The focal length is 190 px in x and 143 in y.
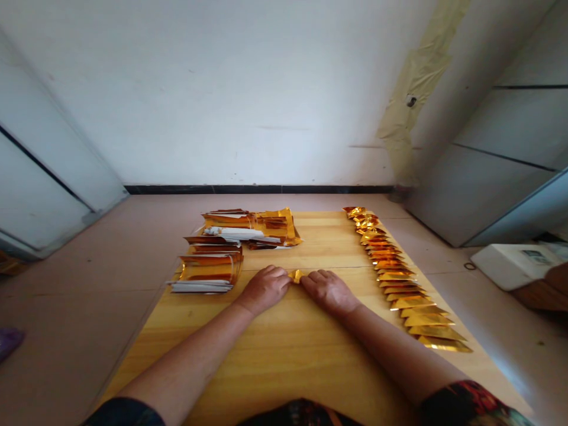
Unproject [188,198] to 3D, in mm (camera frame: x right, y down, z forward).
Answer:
(-857, -176, 1761)

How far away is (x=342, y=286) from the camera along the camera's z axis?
1.195 feet

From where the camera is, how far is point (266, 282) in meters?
0.366

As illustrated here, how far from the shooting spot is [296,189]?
5.844 feet

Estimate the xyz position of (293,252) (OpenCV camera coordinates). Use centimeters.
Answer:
(2.9, 14.5, 51.5)

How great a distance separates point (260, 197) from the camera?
65.83 inches

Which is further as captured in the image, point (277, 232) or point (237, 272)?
point (277, 232)

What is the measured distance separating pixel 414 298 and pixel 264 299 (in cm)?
31.8

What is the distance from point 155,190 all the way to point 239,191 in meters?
0.731

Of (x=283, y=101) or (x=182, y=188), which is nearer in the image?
(x=283, y=101)

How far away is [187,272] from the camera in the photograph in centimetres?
44.6

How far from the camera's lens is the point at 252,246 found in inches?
20.14

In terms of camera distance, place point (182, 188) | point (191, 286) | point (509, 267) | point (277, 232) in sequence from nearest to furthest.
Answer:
point (191, 286) → point (277, 232) → point (509, 267) → point (182, 188)

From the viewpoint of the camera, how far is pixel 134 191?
5.622 ft

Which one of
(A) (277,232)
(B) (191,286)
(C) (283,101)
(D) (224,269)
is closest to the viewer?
(B) (191,286)

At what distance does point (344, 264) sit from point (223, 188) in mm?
1510

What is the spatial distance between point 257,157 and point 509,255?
69.86 inches

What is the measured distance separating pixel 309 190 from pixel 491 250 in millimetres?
1369

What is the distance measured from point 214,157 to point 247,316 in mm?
1517

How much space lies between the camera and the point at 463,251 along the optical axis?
3.807 feet

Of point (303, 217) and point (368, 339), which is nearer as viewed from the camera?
point (368, 339)

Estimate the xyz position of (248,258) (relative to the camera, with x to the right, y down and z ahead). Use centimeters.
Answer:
(-9.1, 15.8, 50.4)

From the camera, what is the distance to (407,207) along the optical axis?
156.2cm
